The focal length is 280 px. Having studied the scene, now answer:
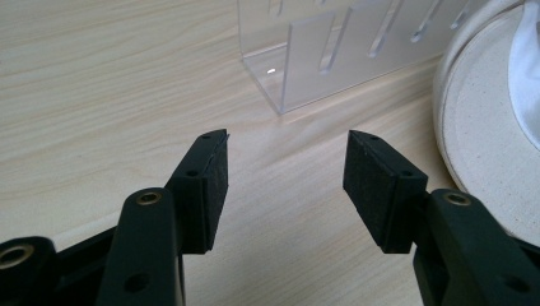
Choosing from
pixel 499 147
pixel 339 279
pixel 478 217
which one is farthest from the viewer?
pixel 499 147

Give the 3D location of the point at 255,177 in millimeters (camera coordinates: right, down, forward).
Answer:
(-9, 14, 162)

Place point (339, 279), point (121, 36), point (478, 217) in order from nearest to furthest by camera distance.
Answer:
point (478, 217), point (339, 279), point (121, 36)

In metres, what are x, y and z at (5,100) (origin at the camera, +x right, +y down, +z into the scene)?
(-0.176, -0.035, 0.183)

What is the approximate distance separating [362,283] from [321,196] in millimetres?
48

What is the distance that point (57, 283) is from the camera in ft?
0.197

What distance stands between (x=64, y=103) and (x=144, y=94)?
0.170ft

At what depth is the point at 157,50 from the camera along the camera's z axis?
0.709ft

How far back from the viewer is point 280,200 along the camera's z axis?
0.512ft

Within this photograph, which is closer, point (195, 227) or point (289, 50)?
point (195, 227)

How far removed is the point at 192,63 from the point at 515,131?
21.7cm

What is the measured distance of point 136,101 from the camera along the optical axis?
0.188 m

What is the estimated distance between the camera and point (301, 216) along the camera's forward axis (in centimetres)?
15.2

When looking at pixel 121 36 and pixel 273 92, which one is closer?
pixel 273 92

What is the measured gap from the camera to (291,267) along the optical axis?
138 mm

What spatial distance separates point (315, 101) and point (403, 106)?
0.064 m

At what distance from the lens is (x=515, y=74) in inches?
6.84

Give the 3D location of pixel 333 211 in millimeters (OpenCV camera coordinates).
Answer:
(35, 32, 154)

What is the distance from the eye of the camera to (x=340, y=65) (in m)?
0.175

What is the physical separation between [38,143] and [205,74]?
11.3cm

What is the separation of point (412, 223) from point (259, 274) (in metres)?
0.083

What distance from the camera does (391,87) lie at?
0.207m

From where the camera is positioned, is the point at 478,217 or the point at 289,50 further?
the point at 289,50
